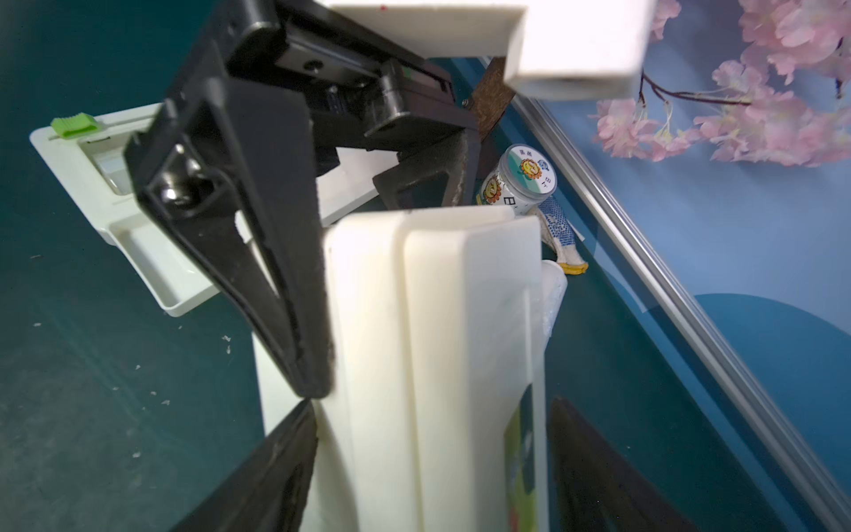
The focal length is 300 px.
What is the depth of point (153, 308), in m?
0.255
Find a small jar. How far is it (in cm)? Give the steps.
Location: (518, 185)
Opposite edges: (495, 168), (541, 201)
Span in the image = sqrt((541 - 495)^2 + (201 - 168)^2) = 57 px
Physical span: about 7.5 cm
Depth = focal length * physical span / span in the image = 300 * 7.5 / 57 = 39.5 cm
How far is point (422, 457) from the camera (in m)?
0.075
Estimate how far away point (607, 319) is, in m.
0.481
